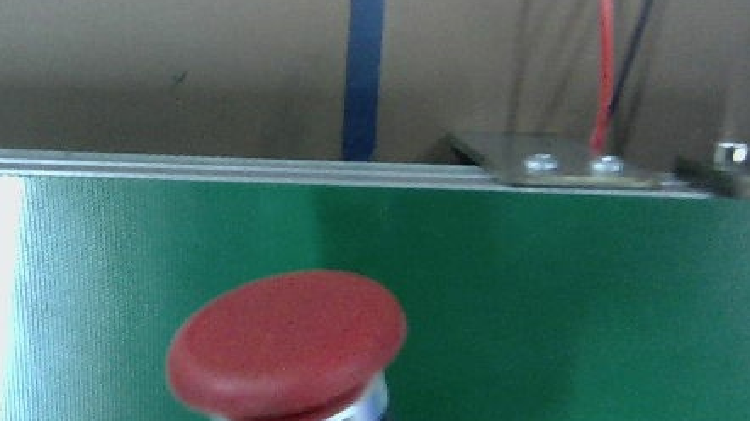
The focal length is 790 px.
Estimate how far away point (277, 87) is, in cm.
23.9
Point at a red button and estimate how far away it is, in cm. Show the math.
Position in the image: (280, 352)
Edges: (168, 375), (404, 328)
Size in pixels = sqrt((404 - 168)^2 + (375 - 328)^2) = 241 px
Actual size ≈ 4.2 cm
Distance = focal length * actual size / size in pixels = 790 * 4.2 / 241 = 13.8 cm
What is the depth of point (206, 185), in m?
0.18
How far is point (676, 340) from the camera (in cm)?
17.8
